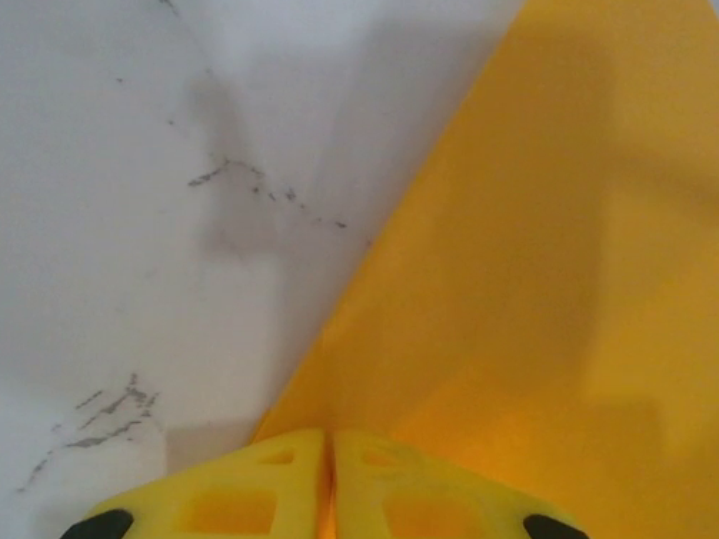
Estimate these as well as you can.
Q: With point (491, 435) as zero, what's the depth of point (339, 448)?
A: Around -2.0 centimetres
